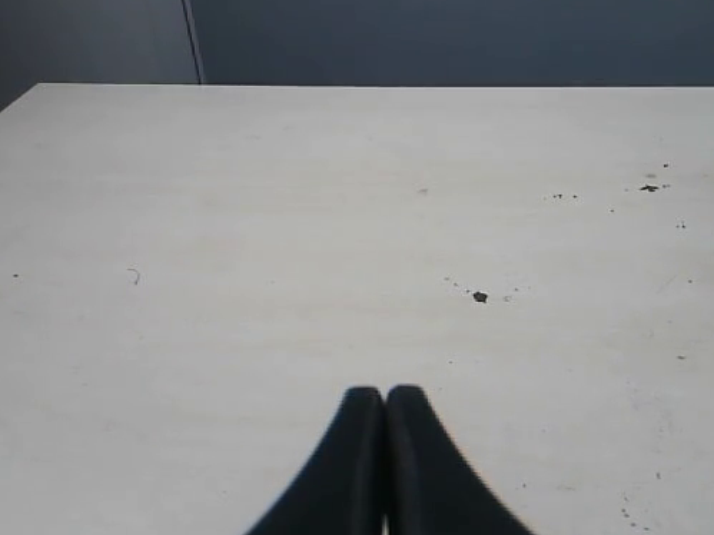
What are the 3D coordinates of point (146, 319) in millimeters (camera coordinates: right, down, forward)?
(-119, 29, 405)

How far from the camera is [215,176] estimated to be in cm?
53.9

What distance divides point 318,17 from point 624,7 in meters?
0.345

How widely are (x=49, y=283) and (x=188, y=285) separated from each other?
0.281ft

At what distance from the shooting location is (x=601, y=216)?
0.468 metres

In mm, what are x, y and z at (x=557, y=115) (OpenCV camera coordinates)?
(172, -131, 599)

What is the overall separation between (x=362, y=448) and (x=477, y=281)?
0.332m

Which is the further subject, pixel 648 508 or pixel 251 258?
pixel 251 258

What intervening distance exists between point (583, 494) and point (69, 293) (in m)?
0.307

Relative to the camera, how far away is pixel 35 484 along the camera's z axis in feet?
1.041

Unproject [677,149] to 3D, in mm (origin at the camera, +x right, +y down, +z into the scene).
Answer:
(247, -91, 538)

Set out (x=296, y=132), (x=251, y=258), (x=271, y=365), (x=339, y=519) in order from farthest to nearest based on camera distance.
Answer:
(x=296, y=132)
(x=251, y=258)
(x=271, y=365)
(x=339, y=519)

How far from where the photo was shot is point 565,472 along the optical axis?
1.005 feet

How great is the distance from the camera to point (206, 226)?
1.579ft

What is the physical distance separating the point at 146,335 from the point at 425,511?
0.339 metres

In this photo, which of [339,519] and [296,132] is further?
[296,132]

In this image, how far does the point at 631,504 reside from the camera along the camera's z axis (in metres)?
0.292

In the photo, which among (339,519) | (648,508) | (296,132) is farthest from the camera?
(296,132)

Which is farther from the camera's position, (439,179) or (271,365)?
(439,179)

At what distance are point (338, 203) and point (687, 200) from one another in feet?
0.786

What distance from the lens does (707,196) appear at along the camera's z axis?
48.1 centimetres

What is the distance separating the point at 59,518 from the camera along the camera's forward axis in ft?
0.992

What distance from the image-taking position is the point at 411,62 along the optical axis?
0.836 metres
